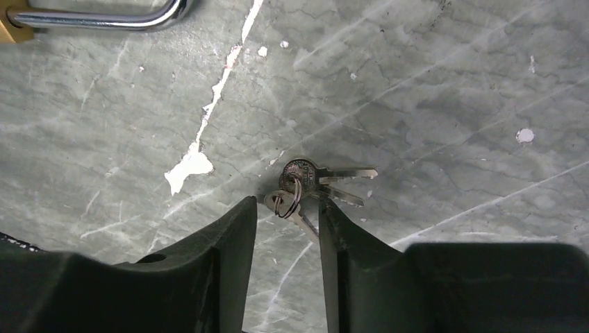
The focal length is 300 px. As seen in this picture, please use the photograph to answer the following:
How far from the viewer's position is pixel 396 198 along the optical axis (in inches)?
5.81

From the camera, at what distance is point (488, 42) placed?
0.106 m

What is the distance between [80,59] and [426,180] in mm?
160

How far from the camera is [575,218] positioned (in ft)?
0.470

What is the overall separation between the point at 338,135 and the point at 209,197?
76 mm

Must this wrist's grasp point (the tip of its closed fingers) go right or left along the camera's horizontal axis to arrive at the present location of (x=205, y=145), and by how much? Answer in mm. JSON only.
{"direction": "left", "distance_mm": 39}

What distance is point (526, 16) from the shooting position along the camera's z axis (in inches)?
3.94

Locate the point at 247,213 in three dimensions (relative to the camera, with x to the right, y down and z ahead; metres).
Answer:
(-0.022, 0.020, 0.125)

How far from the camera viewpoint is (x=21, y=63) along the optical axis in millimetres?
128

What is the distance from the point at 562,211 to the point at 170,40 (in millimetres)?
191

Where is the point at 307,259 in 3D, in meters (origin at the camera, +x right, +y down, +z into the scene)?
(0.004, 0.056, 0.179)

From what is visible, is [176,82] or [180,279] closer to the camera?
[180,279]

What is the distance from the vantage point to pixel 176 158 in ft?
0.484

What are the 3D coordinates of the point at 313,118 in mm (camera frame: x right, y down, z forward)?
(6, -20, 128)

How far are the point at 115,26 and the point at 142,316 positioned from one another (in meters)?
0.108

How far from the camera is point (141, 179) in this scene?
158 millimetres

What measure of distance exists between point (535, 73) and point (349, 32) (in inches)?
2.77

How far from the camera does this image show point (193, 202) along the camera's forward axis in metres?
0.163

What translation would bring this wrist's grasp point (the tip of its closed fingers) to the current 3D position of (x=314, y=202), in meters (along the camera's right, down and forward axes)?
(0.013, 0.000, 0.002)

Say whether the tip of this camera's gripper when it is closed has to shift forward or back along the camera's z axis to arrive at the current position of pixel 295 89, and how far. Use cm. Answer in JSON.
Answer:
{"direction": "back", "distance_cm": 2.7}

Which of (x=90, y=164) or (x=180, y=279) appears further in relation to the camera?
(x=90, y=164)

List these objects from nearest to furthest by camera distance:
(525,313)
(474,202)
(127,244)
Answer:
(525,313)
(474,202)
(127,244)

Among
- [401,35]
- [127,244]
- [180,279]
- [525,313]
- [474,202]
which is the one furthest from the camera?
[127,244]

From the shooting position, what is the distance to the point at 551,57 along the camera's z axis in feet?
0.349

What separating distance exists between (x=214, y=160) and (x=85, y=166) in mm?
72

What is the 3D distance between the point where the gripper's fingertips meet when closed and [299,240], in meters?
0.032

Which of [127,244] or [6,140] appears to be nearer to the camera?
[6,140]
